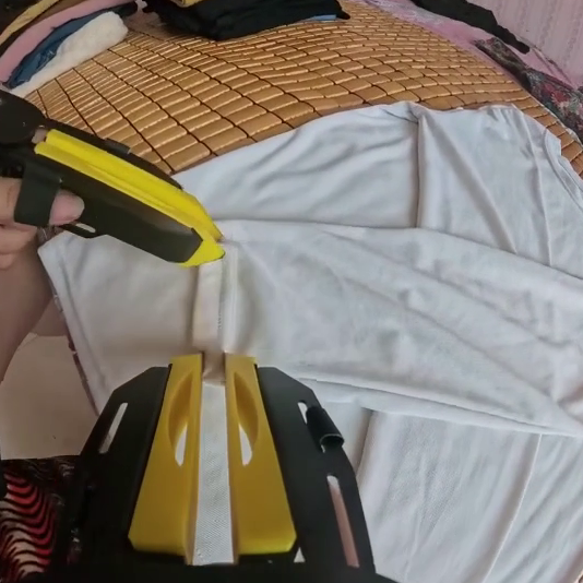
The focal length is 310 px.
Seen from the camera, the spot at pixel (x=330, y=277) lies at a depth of 9 inches.
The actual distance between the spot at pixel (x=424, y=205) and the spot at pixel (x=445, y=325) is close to 4 inches.
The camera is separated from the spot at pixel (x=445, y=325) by 8 inches.
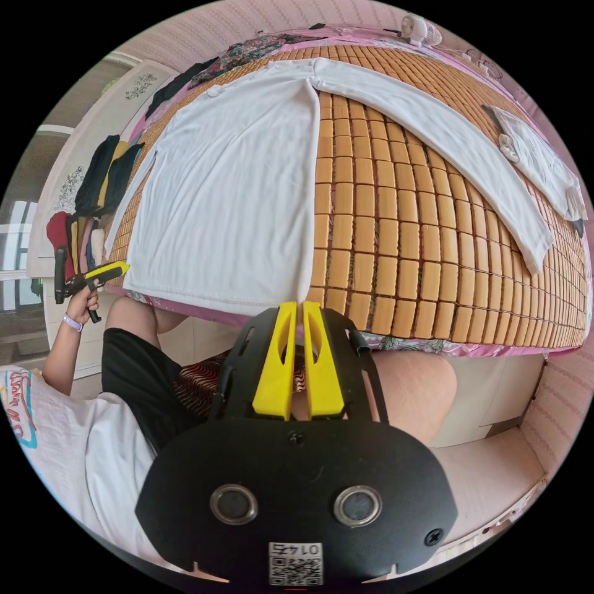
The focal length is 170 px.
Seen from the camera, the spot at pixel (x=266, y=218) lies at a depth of 8 inches.
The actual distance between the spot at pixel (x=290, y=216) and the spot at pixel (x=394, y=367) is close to 9 inches.
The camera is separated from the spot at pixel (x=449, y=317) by 6 inches.
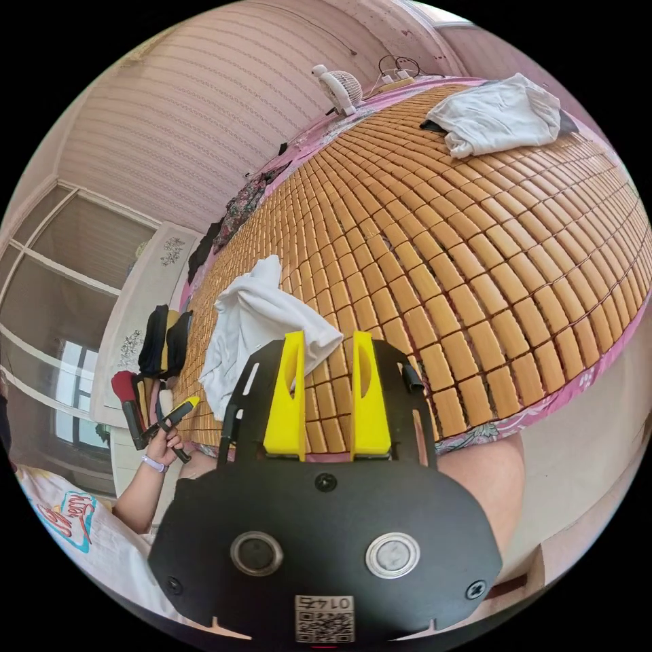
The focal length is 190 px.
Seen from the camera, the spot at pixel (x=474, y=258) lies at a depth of 6 inches.
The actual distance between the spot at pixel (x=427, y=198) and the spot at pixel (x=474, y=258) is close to 5 inches.
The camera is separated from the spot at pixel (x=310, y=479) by 2 inches.
